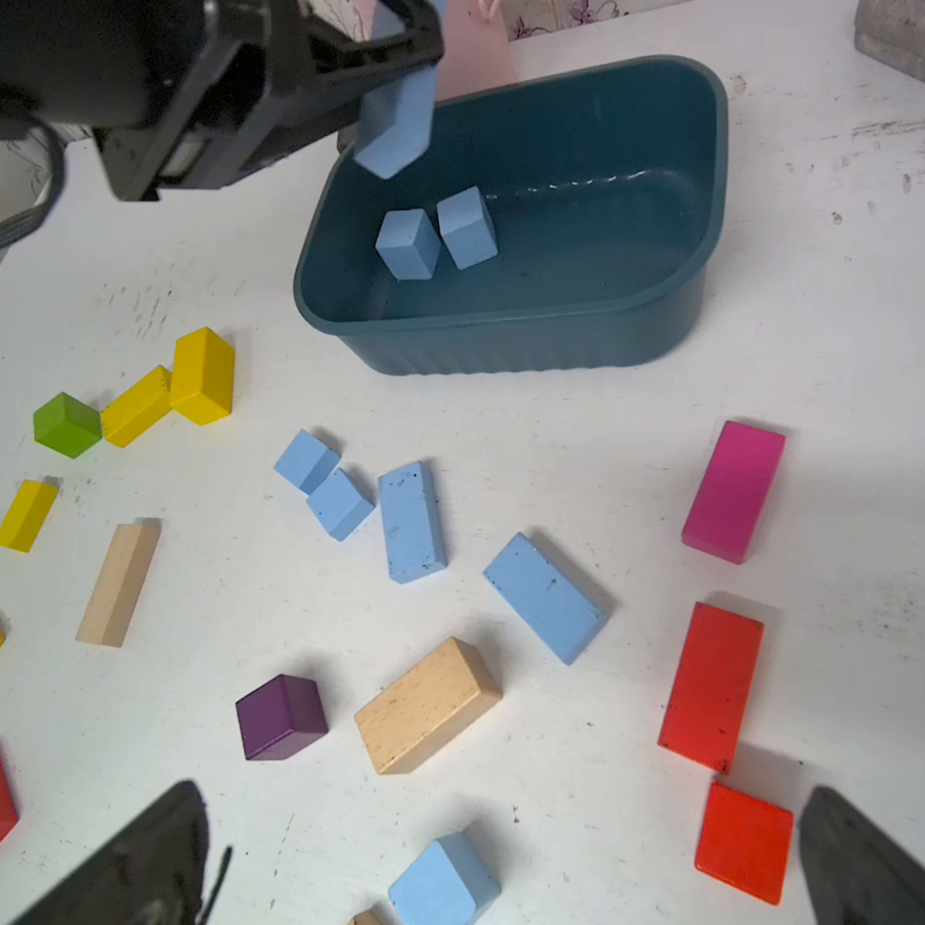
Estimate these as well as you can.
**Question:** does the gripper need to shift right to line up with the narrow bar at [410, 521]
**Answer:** No

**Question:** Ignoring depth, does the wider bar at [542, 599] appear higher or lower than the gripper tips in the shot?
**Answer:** Higher

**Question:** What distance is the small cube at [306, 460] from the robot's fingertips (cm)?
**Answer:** 29.7

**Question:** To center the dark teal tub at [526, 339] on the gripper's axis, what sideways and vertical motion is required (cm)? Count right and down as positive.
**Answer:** [+0.9, -2.4]

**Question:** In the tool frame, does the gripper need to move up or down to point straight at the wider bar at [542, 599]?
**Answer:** down

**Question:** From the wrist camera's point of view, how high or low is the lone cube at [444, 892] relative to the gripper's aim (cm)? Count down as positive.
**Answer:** +14.9

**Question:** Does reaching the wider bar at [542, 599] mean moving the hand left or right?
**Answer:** right

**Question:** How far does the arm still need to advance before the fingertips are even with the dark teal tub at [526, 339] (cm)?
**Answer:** 24.2

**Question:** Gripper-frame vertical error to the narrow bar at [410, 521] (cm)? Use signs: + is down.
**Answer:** +6.3

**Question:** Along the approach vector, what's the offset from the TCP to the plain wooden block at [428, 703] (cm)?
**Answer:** 12.8

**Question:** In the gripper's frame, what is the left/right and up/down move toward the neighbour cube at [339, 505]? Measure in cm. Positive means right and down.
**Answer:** [-10.0, +6.5]

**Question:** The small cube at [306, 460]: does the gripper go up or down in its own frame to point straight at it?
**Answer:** down

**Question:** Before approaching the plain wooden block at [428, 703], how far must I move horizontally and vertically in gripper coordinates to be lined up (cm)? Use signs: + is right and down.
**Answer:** [-3.6, +10.6]

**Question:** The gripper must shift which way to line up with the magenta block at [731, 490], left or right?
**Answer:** right

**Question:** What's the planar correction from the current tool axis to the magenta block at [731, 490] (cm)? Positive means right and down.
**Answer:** [+10.5, +2.8]

